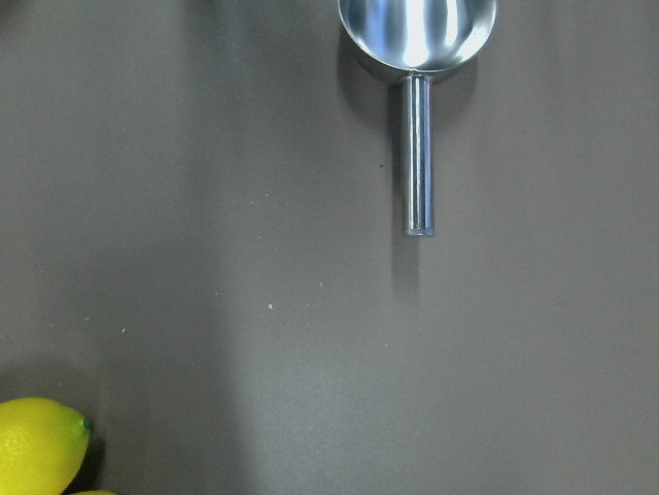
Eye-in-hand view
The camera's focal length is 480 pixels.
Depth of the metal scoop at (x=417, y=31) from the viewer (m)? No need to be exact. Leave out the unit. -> 0.30
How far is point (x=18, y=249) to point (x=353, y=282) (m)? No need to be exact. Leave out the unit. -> 0.22
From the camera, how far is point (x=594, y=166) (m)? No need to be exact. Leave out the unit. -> 0.33
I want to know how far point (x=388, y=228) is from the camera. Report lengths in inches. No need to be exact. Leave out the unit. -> 13
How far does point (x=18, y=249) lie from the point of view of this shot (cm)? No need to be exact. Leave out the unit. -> 31
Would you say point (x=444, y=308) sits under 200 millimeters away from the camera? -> no
